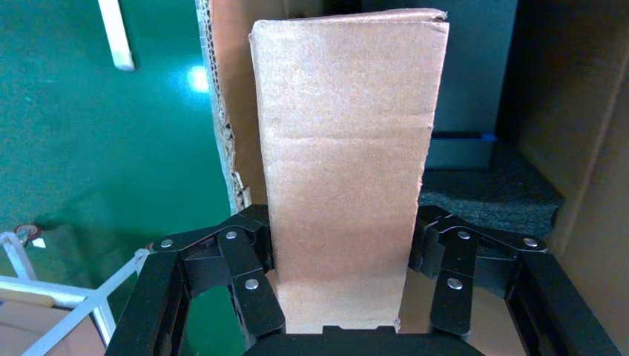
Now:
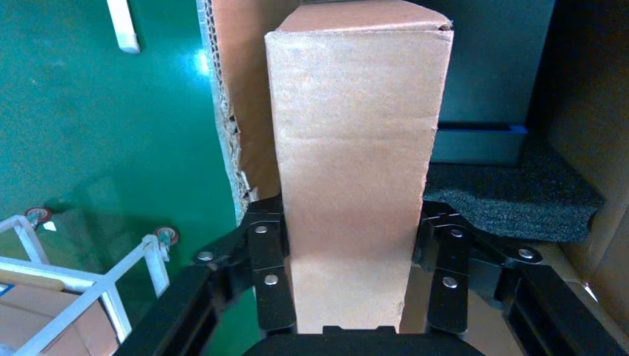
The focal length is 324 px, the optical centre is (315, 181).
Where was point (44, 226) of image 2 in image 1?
[34, 243]
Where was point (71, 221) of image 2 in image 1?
[61, 237]
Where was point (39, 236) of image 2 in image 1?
[28, 253]
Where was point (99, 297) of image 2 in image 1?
[91, 312]
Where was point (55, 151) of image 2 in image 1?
[46, 167]
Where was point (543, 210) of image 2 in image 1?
[510, 208]
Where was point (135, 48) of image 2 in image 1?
[130, 66]
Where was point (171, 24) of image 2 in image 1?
[164, 43]
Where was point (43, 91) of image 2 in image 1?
[35, 108]
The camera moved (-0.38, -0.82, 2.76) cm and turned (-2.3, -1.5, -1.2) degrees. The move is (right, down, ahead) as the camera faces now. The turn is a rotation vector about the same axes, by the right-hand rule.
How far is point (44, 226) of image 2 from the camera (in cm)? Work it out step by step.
In image 1: (34, 243)
Lens distortion: small
Corrected for the turn = (34, 243) rotated by (2.3, 1.5, 1.2) degrees = (49, 223)
Parallax in x = 49 - 44 = 5 px, too small to triangulate
Depth by eye ~ 137.9 cm
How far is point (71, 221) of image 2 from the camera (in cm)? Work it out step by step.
In image 1: (61, 237)
Lens distortion: small
Corrected for the turn = (61, 237) rotated by (2.3, 1.5, 1.2) degrees = (75, 218)
Parallax in x = 75 - 71 = 4 px, too small to triangulate
Depth by eye ~ 131.5 cm
